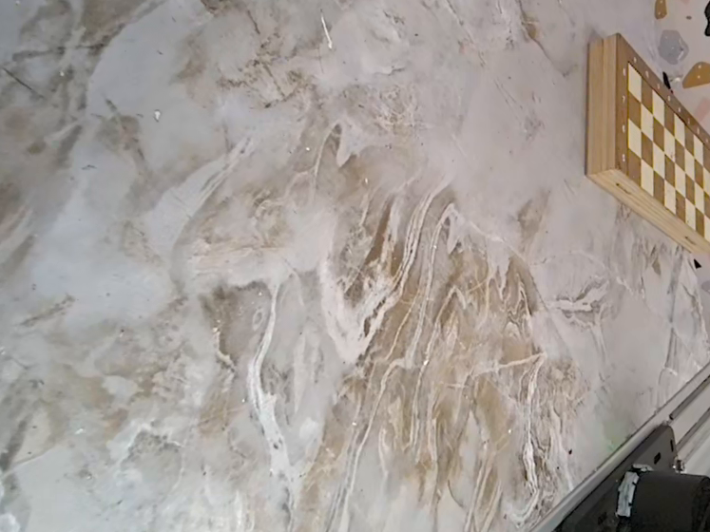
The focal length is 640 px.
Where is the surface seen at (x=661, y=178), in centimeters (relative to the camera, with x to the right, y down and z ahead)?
(28.2, -7.5, 54.9)

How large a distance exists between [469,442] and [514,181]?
0.17 meters

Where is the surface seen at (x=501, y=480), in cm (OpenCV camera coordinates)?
(9.6, 12.9, 40.4)

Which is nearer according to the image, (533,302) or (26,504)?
(26,504)

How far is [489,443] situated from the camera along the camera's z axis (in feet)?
1.31

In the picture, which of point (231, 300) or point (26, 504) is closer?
point (26, 504)

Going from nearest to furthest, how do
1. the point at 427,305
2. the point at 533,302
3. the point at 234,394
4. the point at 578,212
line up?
the point at 234,394 < the point at 427,305 < the point at 533,302 < the point at 578,212

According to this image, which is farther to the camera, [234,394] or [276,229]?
[276,229]

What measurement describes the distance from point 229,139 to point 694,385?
1.798 feet

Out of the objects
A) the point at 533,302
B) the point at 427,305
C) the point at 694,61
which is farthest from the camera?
the point at 694,61

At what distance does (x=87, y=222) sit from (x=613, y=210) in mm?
439

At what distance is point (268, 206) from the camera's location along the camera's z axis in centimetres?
31.1

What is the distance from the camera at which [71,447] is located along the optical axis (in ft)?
0.81

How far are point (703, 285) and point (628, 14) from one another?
314mm

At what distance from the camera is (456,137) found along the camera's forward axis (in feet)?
1.34

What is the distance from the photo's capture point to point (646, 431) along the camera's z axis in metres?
0.54

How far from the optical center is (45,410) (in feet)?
0.80

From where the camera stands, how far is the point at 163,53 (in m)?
0.28

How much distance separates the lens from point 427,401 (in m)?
0.37

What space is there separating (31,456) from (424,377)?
0.20m

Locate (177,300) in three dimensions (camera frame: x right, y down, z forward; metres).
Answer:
(-0.070, 0.013, 0.278)

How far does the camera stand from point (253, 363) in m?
0.30

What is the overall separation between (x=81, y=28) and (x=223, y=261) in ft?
0.33
